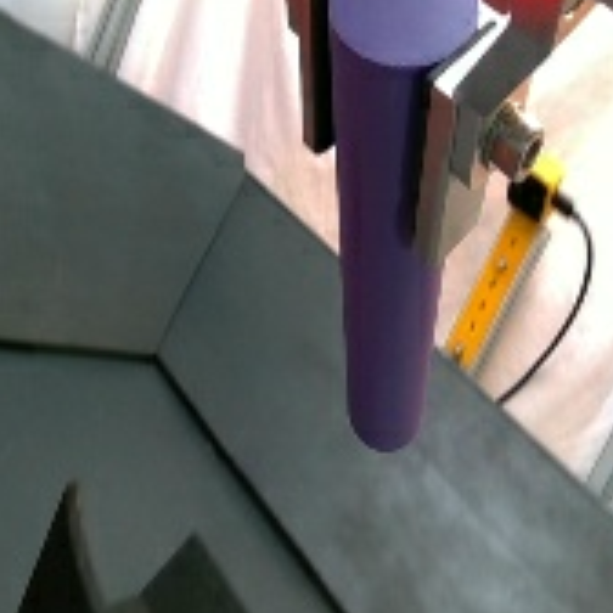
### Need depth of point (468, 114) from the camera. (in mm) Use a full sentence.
The distance from the camera to point (468, 114) is 102 millimeters.

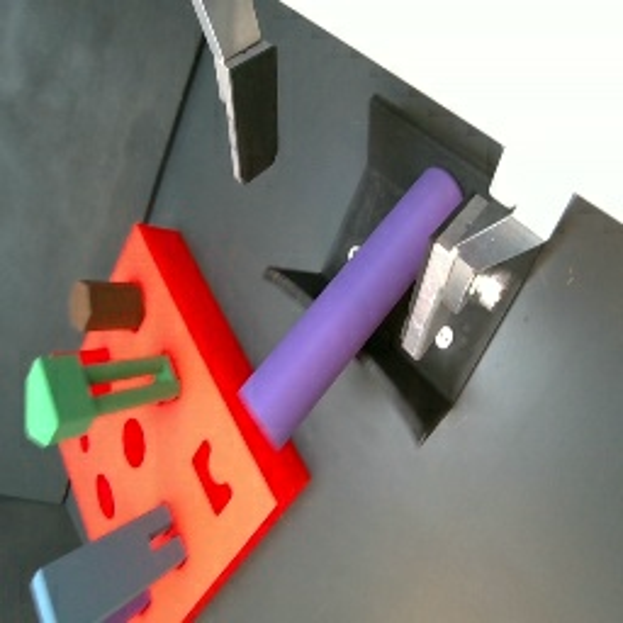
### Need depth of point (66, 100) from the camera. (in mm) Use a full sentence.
The distance from the camera to point (66, 100) is 358 millimeters.

